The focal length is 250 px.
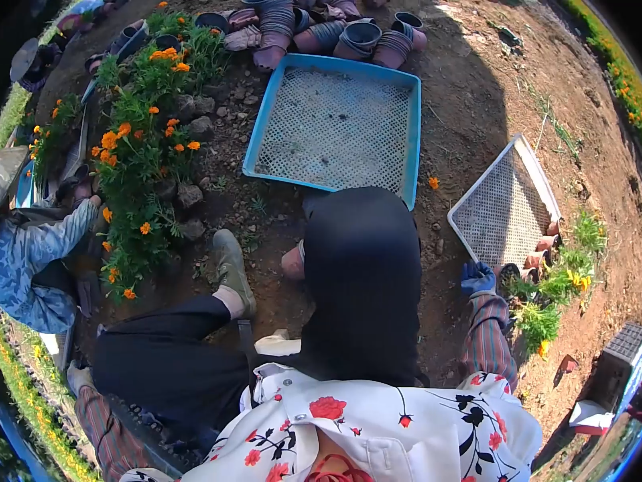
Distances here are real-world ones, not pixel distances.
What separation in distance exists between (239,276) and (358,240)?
459 mm

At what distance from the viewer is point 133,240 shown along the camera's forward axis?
1.535 ft

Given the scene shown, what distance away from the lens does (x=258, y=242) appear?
642 mm

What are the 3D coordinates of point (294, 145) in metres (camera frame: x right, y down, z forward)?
(-0.065, -0.243, 0.589)

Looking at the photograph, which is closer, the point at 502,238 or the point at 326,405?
the point at 326,405

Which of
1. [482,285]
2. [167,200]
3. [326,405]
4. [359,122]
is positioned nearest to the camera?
[326,405]

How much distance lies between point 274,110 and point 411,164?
1.261 feet

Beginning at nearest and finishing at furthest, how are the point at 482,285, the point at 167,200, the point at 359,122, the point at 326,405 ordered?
1. the point at 326,405
2. the point at 482,285
3. the point at 167,200
4. the point at 359,122

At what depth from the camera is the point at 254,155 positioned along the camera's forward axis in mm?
547

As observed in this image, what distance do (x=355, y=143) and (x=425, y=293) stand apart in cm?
44.2

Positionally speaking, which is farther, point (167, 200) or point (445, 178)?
point (445, 178)

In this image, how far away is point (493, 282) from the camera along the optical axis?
1.554 feet

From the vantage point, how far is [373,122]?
2.000 ft

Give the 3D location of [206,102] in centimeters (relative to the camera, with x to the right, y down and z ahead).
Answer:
(-28.2, -35.6, 50.2)

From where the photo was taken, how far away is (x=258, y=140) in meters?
0.550

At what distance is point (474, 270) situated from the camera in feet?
1.808

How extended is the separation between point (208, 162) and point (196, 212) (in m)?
0.141

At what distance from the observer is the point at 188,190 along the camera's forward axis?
552 millimetres

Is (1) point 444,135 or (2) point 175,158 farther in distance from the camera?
(1) point 444,135

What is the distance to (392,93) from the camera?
603 millimetres

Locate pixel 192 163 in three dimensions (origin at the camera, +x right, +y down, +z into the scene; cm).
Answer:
(-32.9, -20.7, 55.5)

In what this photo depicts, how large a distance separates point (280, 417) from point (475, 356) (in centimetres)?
35.4

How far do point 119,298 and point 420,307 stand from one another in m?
0.799
